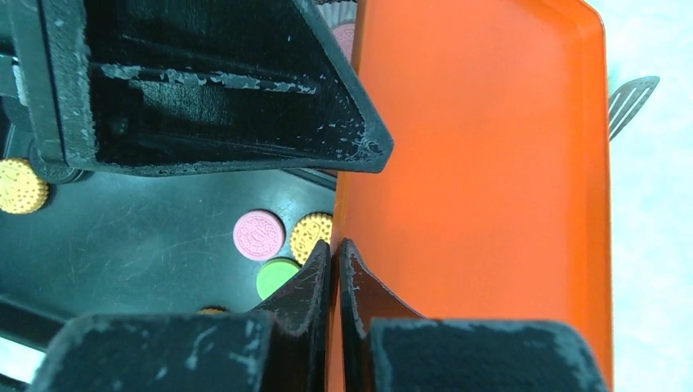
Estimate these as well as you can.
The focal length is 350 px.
distance camera to the spot at pixel 565,298:
22.5 cm
distance from the spot at pixel 423,198 to the spot at pixel 347,43:
16.2 cm
camera-to-spot at pixel 347,43 distance:
27.9 cm
the spot at pixel 634,314 depth estimate:
31.8 cm
more distant of the spot at pixel 436,233 / the spot at pixel 524,32:
the spot at pixel 524,32
farther object (the spot at pixel 423,198 | the spot at pixel 571,97):
the spot at pixel 571,97
